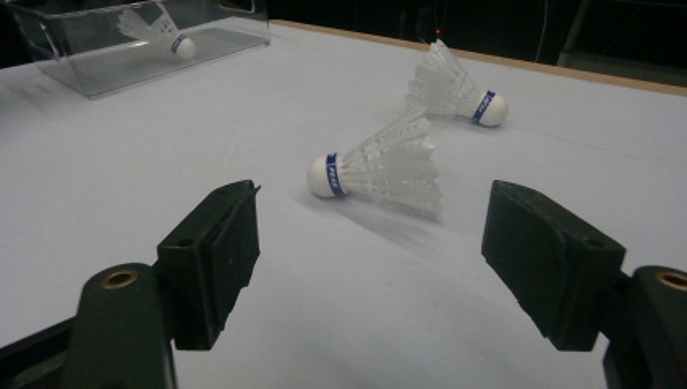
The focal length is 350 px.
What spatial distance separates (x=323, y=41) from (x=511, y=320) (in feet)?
1.517

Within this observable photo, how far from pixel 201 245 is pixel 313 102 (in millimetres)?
289

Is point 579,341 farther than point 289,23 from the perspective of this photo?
No

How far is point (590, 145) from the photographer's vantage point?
265 millimetres

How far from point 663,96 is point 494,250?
0.364 meters

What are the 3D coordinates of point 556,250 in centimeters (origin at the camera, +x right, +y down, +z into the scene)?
(4.6, 1.2, 7.5)

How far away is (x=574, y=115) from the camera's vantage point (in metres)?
0.304

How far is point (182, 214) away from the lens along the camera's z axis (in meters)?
0.212

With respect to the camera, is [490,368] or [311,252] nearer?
[490,368]

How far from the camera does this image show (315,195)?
225mm

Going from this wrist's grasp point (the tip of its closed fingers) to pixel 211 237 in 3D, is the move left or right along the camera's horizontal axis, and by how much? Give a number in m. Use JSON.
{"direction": "left", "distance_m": 0.035}

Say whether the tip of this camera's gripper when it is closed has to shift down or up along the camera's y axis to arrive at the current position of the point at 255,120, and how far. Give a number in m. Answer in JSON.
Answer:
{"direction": "up", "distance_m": 0.071}

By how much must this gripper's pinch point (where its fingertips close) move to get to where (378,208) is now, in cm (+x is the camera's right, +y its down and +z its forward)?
(1.3, 0.2, 10.0)

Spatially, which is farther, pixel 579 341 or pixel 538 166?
pixel 538 166

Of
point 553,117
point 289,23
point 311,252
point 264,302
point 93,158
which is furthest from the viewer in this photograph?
point 289,23

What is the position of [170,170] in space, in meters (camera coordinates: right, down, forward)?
(-0.122, -0.017, 0.249)

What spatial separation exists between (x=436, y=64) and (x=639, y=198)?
0.163 meters

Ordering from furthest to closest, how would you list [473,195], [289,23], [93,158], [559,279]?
[289,23] → [93,158] → [473,195] → [559,279]

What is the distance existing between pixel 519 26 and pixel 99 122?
1619 mm

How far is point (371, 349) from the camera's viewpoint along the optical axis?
0.468ft

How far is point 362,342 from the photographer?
0.145 meters

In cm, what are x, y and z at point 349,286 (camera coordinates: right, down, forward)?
(0.3, 4.4, 16.8)

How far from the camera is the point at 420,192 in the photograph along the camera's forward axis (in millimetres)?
191

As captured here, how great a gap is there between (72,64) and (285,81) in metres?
0.202

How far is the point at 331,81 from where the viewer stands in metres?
0.381

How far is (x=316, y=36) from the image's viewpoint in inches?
20.90

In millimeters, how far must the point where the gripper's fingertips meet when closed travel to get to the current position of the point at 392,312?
65
